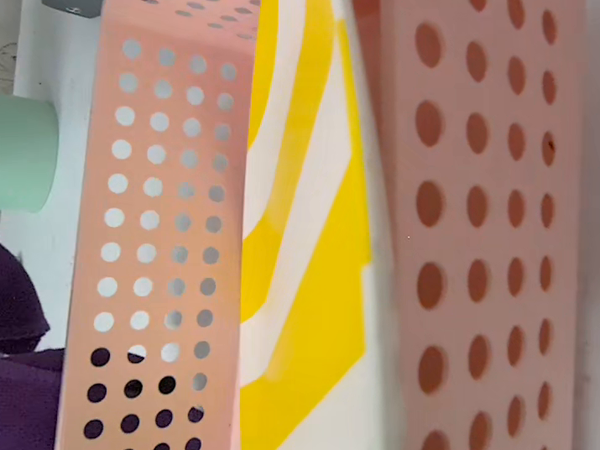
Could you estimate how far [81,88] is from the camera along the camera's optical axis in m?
0.538

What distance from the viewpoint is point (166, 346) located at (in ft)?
0.890

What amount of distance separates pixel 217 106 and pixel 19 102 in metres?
0.379

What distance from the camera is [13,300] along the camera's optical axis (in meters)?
0.283

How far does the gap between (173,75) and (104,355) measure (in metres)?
0.119

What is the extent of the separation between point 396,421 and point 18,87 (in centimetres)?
73.4

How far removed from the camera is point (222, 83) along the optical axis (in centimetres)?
27.5

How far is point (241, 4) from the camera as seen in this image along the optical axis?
0.244m

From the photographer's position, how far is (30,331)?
0.963ft

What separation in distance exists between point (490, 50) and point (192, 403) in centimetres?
21.1

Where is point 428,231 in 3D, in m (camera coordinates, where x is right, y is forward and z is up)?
(0.026, 0.109, -0.001)

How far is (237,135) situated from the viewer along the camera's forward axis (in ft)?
0.916

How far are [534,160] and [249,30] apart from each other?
0.161 metres

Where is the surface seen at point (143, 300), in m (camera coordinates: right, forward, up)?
(-0.066, 0.265, -0.030)

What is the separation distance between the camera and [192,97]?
27.3 cm

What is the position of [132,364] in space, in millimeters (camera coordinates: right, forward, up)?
(-70, 263, -55)

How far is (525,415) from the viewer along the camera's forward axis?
0.435 feet
